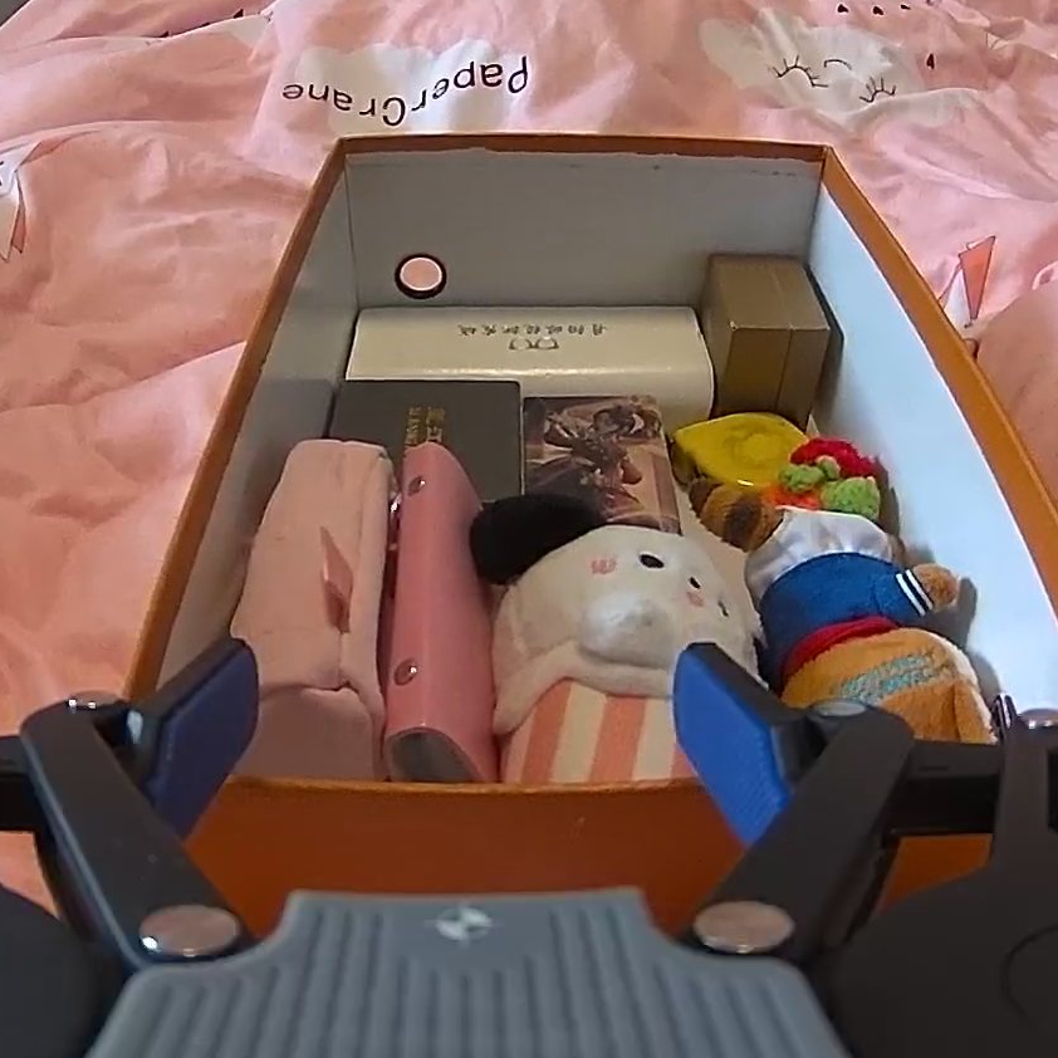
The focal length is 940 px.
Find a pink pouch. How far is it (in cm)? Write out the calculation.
Location: (314, 593)
Endpoints: (237, 607), (380, 612)
Size in pixels = √((380 − 237)² + (612 − 607)²) = 143 px
True size ≈ 3.5 cm
Depth = focal length × true size ÷ size in pixels = 940 × 3.5 ÷ 143 = 23.0 cm
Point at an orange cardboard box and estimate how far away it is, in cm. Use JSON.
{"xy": [1013, 473], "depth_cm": 21.9}
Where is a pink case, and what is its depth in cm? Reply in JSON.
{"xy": [434, 631], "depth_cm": 23.3}
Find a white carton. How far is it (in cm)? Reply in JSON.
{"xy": [535, 348], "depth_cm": 40.2}
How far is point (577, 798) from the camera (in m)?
0.151
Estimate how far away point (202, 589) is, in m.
0.213
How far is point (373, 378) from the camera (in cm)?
39.2
